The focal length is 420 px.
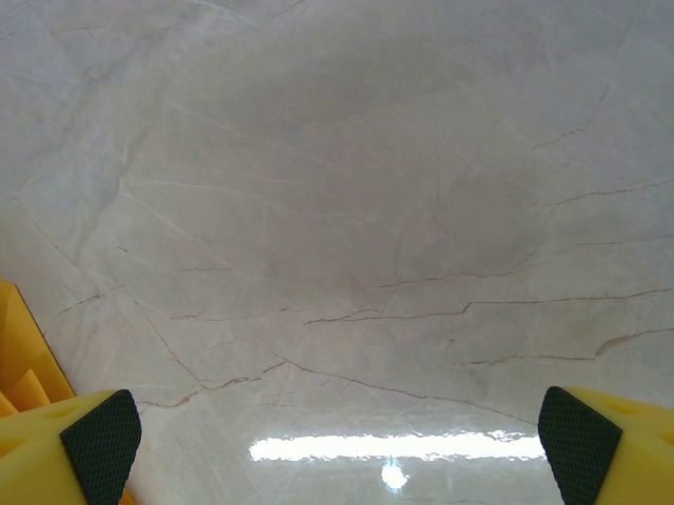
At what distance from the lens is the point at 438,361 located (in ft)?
0.399

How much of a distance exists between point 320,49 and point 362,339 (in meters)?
0.089

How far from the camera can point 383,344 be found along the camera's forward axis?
0.127 m

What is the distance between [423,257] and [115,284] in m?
0.117

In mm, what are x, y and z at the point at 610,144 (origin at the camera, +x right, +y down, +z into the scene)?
(70, -28, 103)

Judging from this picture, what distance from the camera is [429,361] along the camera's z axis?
0.123 m

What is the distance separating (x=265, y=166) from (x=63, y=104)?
91 millimetres

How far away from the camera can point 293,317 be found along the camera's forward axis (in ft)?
0.444

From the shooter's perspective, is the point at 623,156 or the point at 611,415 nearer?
the point at 611,415

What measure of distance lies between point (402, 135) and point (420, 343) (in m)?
0.061

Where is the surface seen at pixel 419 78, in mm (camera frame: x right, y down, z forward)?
(25, -50, 116)

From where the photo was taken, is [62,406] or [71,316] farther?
[71,316]

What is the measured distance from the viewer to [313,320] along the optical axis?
0.133m

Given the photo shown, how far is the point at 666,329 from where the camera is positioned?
0.103m

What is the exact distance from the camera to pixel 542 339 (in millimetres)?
112

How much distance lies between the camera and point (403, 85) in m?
0.118

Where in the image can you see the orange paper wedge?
(14, 352)

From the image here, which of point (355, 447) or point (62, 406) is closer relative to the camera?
point (62, 406)
